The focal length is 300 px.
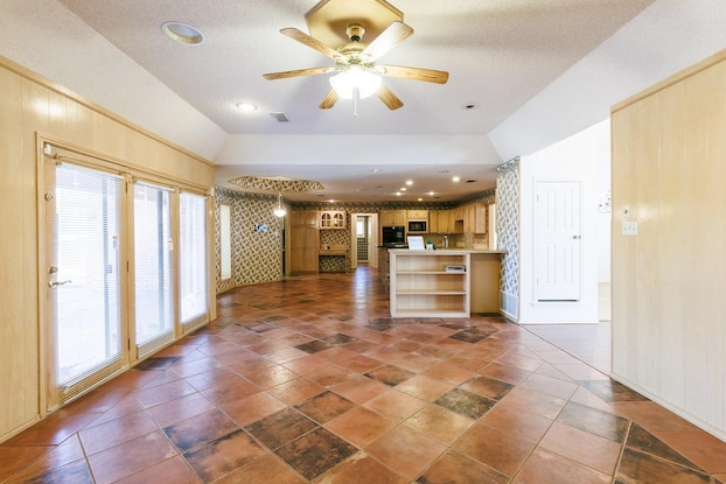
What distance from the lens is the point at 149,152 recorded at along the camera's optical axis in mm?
3296

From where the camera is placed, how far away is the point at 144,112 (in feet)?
10.0

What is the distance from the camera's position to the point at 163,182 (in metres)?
3.54

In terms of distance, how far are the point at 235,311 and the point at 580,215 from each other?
5646 mm

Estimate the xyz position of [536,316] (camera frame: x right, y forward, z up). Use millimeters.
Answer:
(2526, 4400, -1087)

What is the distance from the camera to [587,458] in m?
1.72

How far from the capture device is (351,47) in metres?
2.01

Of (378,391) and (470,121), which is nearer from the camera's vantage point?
(378,391)

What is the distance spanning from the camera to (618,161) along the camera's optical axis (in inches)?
104

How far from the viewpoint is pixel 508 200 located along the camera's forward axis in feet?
15.7

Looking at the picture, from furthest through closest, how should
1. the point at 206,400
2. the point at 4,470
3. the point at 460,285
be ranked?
the point at 460,285 → the point at 206,400 → the point at 4,470

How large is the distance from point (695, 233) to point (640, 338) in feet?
3.09

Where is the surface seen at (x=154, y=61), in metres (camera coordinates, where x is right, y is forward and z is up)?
(-1.77, 2.60, 1.54)

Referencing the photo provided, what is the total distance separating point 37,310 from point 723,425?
180 inches

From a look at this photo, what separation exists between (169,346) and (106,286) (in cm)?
116

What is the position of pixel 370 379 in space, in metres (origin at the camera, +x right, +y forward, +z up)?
(0.07, 2.74, -1.24)

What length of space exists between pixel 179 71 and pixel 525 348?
14.9 feet

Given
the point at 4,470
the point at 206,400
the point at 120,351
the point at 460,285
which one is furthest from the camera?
the point at 460,285

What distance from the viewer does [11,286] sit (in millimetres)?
1987

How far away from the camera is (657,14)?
6.21 ft

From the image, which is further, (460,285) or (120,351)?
(460,285)

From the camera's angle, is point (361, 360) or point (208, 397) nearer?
point (208, 397)

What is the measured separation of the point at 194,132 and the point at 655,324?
5.07m
